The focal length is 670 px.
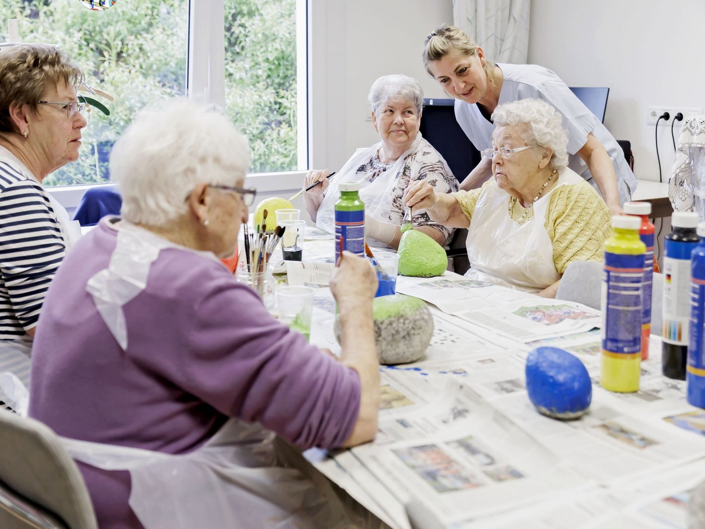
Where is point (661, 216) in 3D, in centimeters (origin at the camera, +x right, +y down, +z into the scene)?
(141, -22, 306)

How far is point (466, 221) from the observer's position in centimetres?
238

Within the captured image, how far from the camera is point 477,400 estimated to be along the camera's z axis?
41.5 inches

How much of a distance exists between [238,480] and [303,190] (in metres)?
1.51

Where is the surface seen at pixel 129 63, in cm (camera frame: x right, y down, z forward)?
(-114, -103, 342)

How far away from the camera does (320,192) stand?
2.84 meters

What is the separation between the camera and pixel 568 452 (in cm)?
91

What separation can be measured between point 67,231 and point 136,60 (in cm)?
213

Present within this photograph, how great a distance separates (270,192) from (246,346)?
309 cm

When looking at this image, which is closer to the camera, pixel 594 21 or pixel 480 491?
pixel 480 491

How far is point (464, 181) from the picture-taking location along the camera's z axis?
9.13 ft

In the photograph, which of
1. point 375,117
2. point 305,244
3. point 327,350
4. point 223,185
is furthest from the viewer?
point 375,117

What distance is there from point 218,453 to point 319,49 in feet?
10.5

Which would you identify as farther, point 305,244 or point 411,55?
point 411,55

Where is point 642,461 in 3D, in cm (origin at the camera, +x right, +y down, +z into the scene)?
(38, 26, 89)

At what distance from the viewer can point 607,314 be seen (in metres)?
1.07

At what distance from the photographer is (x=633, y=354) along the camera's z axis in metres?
1.07

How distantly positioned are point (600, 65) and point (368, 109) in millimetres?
1358

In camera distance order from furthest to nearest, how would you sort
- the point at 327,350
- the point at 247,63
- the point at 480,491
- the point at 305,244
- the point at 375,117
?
the point at 247,63 > the point at 375,117 > the point at 305,244 > the point at 327,350 > the point at 480,491

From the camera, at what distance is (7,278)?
140cm

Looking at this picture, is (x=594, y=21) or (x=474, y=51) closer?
(x=474, y=51)

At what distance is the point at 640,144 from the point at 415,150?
1684mm

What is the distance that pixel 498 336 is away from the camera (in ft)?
4.58
